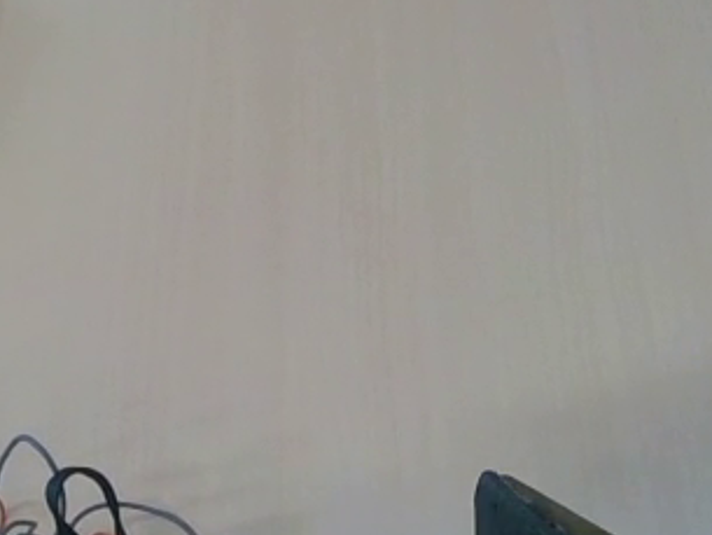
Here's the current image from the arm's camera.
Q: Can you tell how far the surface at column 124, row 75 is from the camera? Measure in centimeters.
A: ~43.7 cm
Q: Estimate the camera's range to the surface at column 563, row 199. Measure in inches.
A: ~11.1 in
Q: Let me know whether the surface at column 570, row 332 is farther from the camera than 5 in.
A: yes
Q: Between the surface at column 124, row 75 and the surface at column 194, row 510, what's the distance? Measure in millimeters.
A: ~224 mm
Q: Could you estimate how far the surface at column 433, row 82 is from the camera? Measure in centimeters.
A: ~33.0 cm
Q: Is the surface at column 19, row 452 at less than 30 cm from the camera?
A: no
